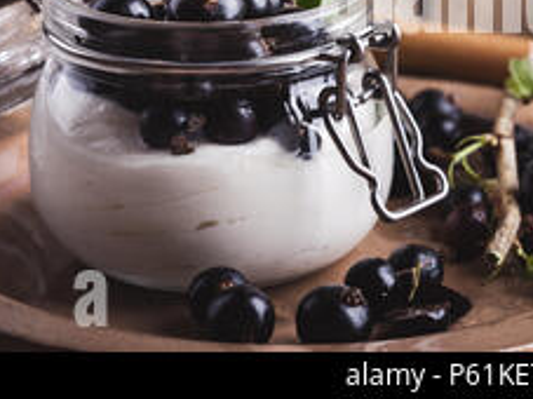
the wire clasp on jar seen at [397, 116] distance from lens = 45.5 cm
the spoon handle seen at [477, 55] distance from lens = 56.3 cm
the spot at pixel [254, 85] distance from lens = 43.7 cm
